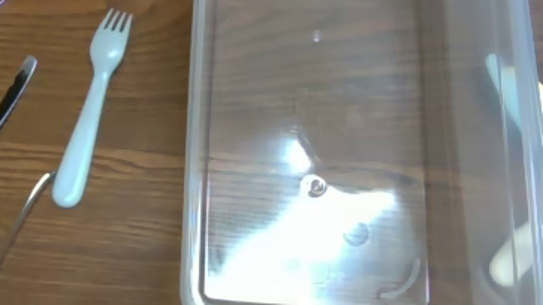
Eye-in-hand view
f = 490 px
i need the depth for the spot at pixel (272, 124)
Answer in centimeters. 37.0 centimeters
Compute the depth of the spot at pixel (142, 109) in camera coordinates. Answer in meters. 0.357 meters
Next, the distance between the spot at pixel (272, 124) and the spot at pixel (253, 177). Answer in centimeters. 4.3 centimeters
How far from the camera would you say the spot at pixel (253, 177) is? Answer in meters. 0.355 meters
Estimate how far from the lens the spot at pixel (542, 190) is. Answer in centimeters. 27.5 centimeters
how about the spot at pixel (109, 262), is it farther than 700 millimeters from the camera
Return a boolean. false
